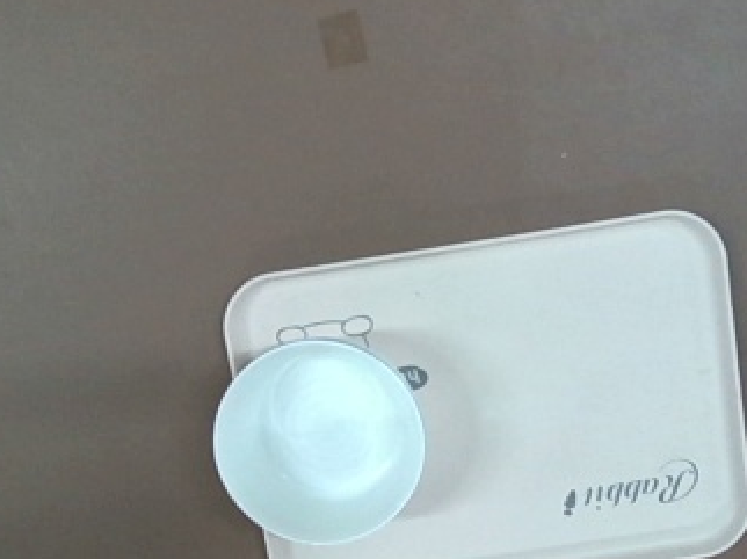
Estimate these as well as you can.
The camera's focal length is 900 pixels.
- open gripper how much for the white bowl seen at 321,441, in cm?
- Around 12 centimeters
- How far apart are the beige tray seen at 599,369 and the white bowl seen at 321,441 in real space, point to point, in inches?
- Around 7 inches
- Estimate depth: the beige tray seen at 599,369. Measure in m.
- Around 0.55 meters
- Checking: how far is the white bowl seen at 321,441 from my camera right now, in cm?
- Around 54 centimeters
